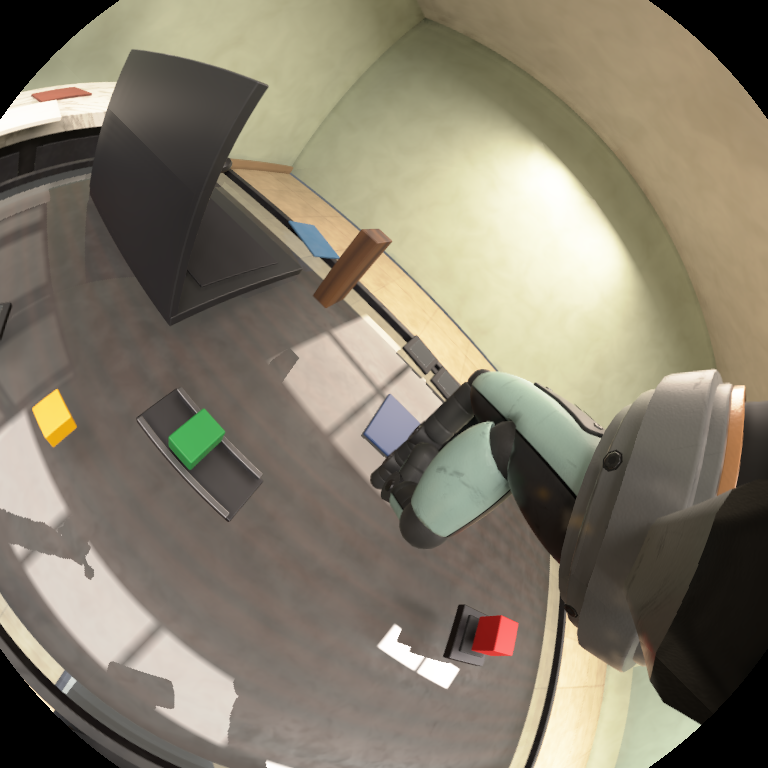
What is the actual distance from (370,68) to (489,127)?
6.129 feet

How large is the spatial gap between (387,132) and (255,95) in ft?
12.591

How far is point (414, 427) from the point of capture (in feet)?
1.703

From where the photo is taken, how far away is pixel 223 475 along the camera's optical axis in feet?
0.780

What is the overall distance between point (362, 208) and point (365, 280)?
1.489 meters

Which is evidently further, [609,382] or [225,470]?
[609,382]

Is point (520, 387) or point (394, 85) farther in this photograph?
point (394, 85)

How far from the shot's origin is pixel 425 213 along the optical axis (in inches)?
119.18

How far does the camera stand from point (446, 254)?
126.60 inches

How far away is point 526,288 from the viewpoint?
3052mm

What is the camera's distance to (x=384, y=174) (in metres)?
2.903

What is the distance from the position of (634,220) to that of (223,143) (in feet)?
13.364

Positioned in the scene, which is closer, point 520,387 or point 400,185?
point 520,387

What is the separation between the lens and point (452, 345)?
3.092m

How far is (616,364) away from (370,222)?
391.7cm

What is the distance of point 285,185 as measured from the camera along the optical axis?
2.810 meters

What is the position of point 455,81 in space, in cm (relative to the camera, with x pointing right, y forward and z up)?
(87.0, 189.7, 368.1)

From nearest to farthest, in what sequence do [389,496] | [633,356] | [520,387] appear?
[520,387], [389,496], [633,356]

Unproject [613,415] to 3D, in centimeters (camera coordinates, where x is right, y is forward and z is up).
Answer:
(354.6, 331.2, -48.7)

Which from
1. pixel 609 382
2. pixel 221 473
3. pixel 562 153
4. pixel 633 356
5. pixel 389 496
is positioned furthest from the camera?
pixel 609 382

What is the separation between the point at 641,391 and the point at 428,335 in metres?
3.444

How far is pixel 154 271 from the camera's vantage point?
25.9 centimetres

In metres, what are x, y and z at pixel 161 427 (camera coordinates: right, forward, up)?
(-0.221, 0.216, -0.043)
